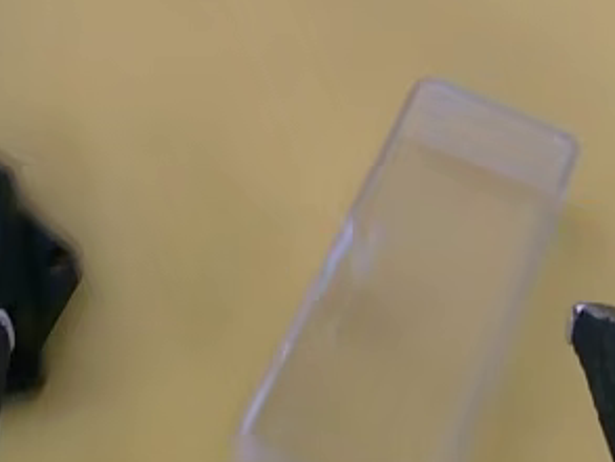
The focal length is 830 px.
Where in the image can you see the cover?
(406, 307)

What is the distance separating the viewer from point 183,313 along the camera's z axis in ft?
0.533

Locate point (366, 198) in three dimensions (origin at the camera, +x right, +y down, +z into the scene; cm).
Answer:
(1.2, -0.7, 17.9)

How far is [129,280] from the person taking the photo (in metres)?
0.165

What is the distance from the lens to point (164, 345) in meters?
0.158

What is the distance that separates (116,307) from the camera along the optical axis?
0.162 m

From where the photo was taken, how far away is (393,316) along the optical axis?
0.165 m

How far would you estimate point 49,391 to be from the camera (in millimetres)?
152

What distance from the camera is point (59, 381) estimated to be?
153mm

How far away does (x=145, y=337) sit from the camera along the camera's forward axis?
0.159 meters
